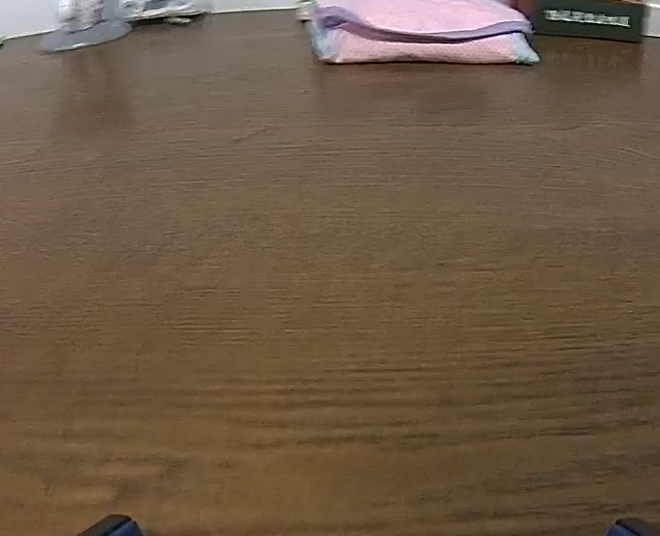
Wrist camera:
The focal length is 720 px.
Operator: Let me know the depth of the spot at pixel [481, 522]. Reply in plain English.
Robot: Around 155 millimetres.
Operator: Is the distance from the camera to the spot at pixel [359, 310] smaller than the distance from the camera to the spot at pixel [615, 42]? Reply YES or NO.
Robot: YES
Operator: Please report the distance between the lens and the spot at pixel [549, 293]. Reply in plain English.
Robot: Around 235 millimetres.
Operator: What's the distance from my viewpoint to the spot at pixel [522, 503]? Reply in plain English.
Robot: I'd estimate 160 millimetres.
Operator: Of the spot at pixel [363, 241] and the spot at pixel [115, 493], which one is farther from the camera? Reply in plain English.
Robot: I'd go with the spot at pixel [363, 241].
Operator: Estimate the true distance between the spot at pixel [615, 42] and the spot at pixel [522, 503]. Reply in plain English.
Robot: It's about 493 millimetres.
